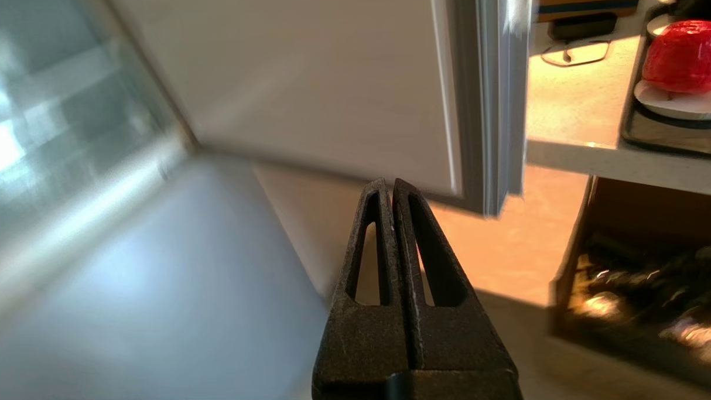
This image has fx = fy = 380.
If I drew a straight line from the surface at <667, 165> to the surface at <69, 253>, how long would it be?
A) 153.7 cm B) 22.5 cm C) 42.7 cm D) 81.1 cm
D
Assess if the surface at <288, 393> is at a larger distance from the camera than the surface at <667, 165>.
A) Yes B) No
A
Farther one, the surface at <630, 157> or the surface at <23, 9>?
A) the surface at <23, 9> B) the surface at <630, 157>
A
